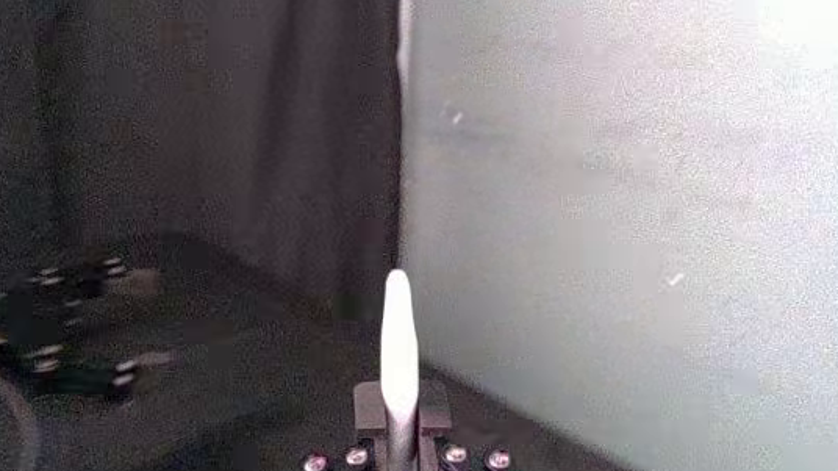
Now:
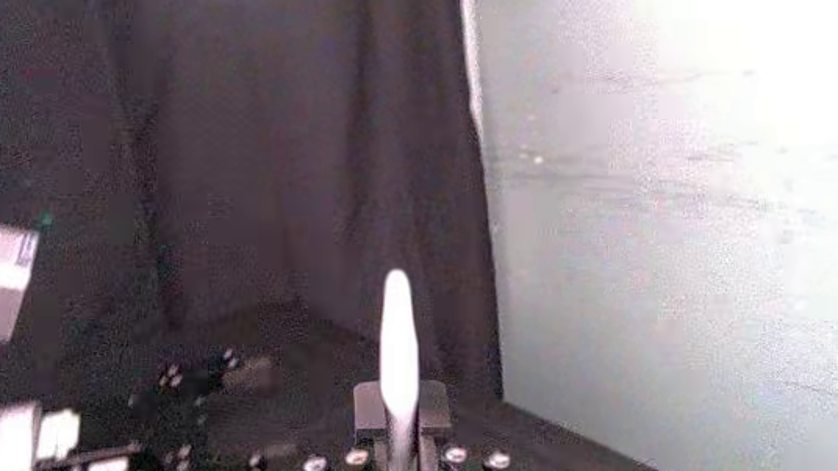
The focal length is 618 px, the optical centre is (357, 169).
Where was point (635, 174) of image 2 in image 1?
[547, 140]
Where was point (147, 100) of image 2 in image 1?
[58, 1]
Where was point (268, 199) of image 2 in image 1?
[180, 126]
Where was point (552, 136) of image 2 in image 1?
[474, 96]
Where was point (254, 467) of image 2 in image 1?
[126, 371]
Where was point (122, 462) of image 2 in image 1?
out of view
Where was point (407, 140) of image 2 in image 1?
[331, 83]
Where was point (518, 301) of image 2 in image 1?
[421, 256]
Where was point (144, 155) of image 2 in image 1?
[49, 61]
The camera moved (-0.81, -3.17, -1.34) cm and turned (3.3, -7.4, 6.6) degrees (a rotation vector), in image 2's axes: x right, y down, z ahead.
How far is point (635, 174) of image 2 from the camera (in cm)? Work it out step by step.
In image 1: (547, 140)
Lens distortion: small
Without the rotation = (547, 140) rotated by (-3.3, 7.4, -6.6) degrees = (635, 148)
Disparity in y = 148 - 174 = -26 px
Pixels from centre = 148 - 169 = -21 px
Depth = (focal length × move down - pixels from centre × move ahead) / disparity = (618 × (-3.17) - (-21) × (-1.34)) / (-26) = (-1959.06 - 28.14) / (-26) = -1987.2 / (-26) = 76.4 cm
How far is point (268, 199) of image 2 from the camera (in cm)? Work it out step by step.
In image 1: (180, 126)
Lens distortion: small
Without the rotation = (180, 126) rotated by (-3.3, 7.4, -6.6) degrees = (262, 178)
Disparity in y = 178 - 199 = -21 px
Pixels from centre = 178 - 169 = 9 px
Depth = (focal length × move down - pixels from centre × move ahead) / disparity = (618 × (-3.17) - 9 × (-1.34)) / (-21) = (-1959.06 - (-12.06)) / (-21) = -1947 / (-21) = 92.7 cm
